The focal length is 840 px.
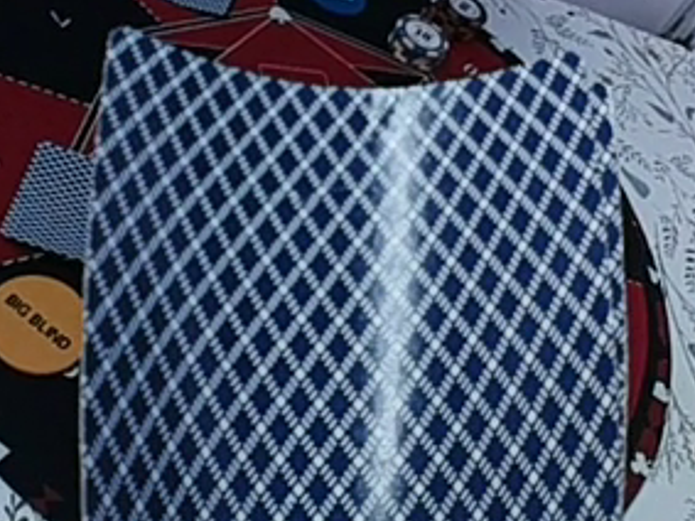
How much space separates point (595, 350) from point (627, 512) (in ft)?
1.308

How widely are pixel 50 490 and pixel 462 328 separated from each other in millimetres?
286

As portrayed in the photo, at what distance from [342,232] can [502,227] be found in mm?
16

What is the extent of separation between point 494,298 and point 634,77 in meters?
0.685

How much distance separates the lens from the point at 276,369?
74 mm

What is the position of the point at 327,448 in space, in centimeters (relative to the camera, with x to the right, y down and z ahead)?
(-0.2, 1.6, 7.2)

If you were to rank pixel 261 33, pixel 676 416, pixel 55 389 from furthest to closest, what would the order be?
pixel 261 33 → pixel 676 416 → pixel 55 389

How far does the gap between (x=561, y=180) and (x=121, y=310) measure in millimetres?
46

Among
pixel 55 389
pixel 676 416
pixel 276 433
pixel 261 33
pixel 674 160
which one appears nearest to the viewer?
pixel 276 433

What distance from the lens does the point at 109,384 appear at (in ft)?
0.231

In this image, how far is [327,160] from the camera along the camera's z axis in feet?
0.274

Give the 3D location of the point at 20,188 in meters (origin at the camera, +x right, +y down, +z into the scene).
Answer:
(-0.158, -0.032, 0.384)

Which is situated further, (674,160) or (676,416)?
(674,160)

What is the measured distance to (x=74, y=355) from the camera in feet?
1.149

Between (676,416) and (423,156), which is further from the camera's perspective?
(676,416)

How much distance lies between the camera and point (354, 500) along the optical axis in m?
0.070

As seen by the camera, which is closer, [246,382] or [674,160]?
[246,382]

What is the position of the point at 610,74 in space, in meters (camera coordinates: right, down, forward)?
(0.227, -0.156, 0.683)

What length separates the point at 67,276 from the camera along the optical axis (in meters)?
0.373

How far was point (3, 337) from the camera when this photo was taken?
1.113ft

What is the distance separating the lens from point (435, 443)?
2.87 inches

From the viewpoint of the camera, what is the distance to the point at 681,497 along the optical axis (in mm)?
450
